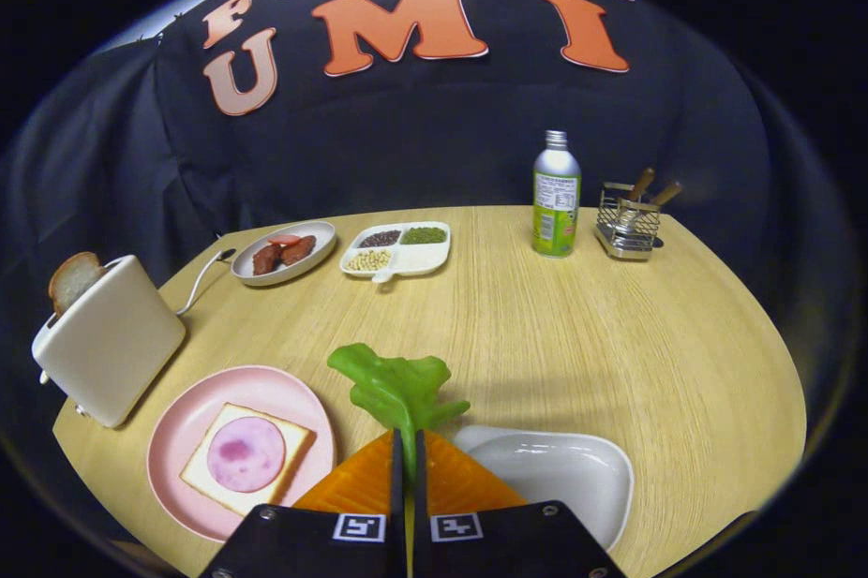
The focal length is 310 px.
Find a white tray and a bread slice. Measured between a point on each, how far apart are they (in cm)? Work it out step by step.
White tray: at (416, 259), depth ≈ 41.1 cm
Bread slice: at (300, 437), depth ≈ 19.6 cm
Gap across the image ≈ 20.3 cm
Depth gap = 41.1 - 19.6 = 21.5 cm
Distance = √(gap across the image² + depth gap²) = √(20.3² + 21.5²) = 29.6 cm
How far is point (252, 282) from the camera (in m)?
0.44
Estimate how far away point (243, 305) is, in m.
0.42
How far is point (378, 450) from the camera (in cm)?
12.0
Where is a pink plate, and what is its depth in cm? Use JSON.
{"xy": [262, 388], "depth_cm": 26.1}
